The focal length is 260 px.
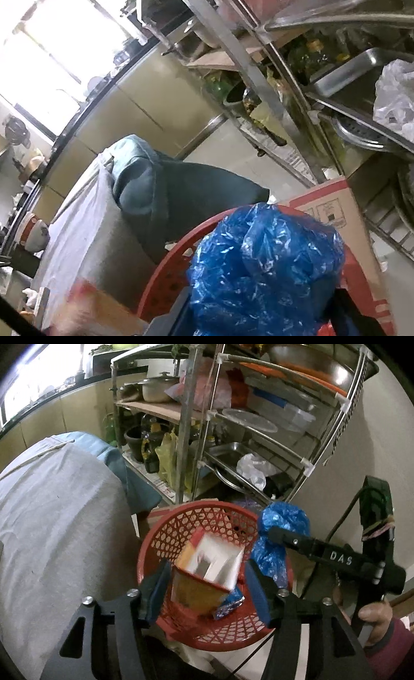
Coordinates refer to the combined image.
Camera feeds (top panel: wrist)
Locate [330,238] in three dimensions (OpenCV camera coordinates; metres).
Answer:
(0.046, 0.026, 0.086)

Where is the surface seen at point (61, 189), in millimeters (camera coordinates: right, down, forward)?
(-1083, 90, 1693)

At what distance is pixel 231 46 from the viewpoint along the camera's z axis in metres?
0.414

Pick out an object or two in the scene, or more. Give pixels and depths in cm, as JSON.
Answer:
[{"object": "cardboard box", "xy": [340, 213], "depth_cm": 30.5}, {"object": "crumpled blue plastic bag", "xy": [261, 276], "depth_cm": 8.2}]

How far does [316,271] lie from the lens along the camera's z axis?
7.7 cm

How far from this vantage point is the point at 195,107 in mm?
1712

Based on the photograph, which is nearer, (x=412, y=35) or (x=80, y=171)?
(x=412, y=35)

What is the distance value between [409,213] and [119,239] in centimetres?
56.0

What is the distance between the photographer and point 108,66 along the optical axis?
6.073 feet

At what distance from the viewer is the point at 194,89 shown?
165.8cm

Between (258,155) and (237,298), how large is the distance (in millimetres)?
1204

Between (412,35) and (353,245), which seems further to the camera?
(412,35)

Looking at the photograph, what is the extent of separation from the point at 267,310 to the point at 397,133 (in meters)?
0.281

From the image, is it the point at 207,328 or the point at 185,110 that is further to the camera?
the point at 185,110

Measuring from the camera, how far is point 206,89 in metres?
1.666

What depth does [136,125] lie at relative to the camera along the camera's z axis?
65.41 inches

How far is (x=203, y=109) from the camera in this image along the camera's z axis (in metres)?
1.732

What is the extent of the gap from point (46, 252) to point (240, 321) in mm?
775
